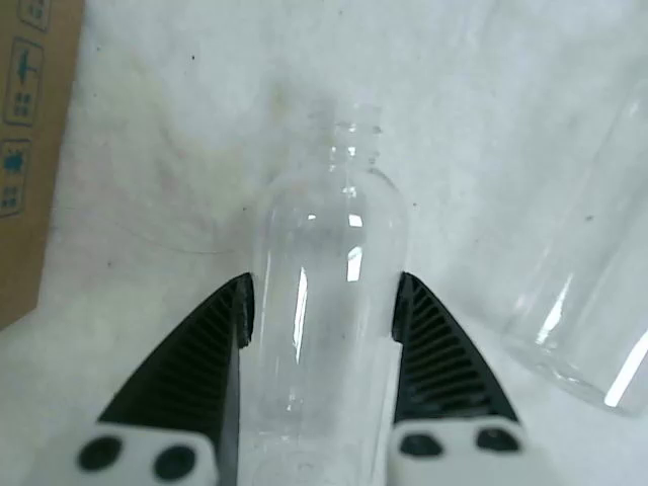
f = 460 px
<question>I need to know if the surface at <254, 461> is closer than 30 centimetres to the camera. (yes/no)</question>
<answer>Yes.</answer>
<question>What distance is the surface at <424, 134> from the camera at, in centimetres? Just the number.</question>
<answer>13.7</answer>
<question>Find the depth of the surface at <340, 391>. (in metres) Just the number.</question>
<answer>0.158</answer>
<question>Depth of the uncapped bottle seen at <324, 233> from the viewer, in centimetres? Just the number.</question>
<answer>14.4</answer>
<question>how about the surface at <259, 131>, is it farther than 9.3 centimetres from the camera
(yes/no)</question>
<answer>Yes.</answer>
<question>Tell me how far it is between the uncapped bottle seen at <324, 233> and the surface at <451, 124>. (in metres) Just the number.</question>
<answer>0.050</answer>
